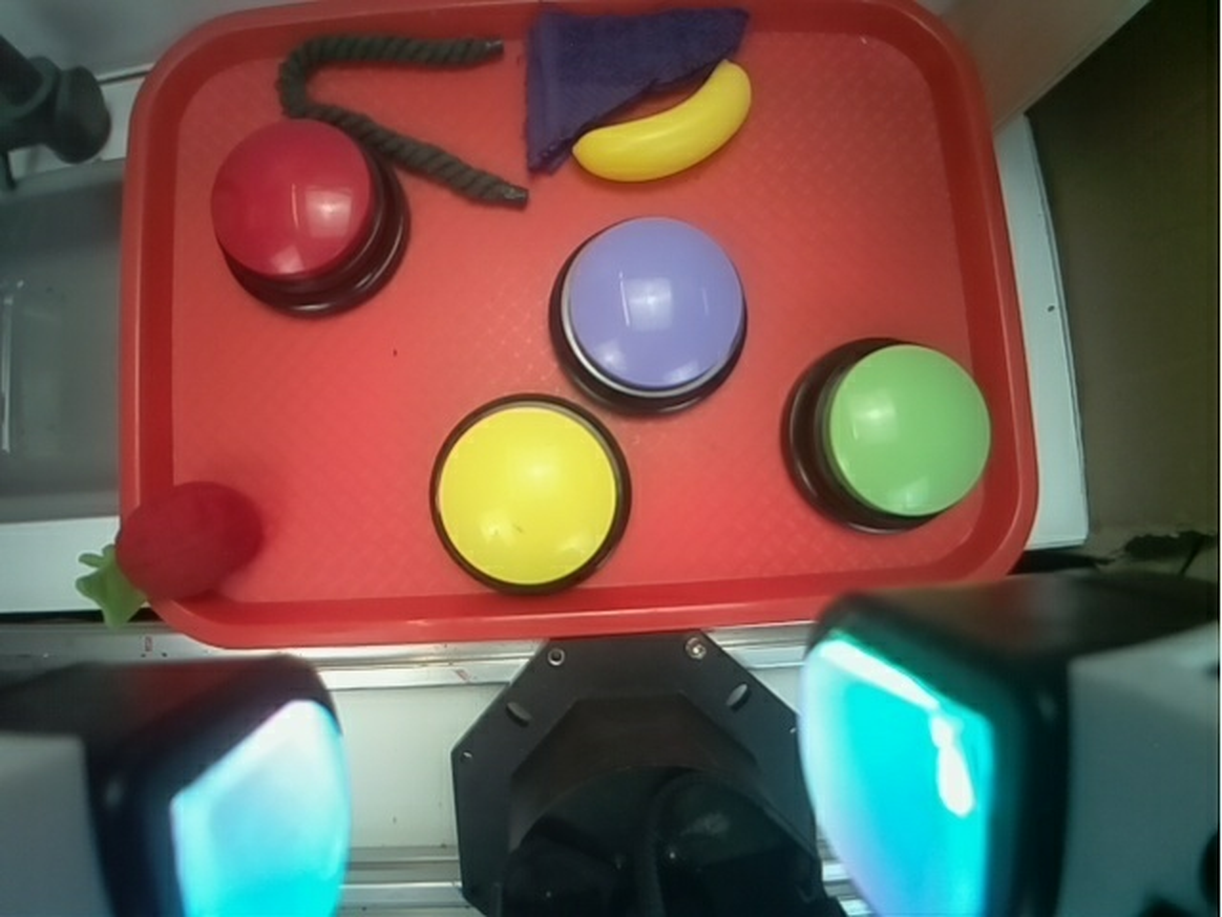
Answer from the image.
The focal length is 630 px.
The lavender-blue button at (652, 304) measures 8cm across.
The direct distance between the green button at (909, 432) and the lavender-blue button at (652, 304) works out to 12cm.
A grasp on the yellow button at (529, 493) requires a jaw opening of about 8cm.
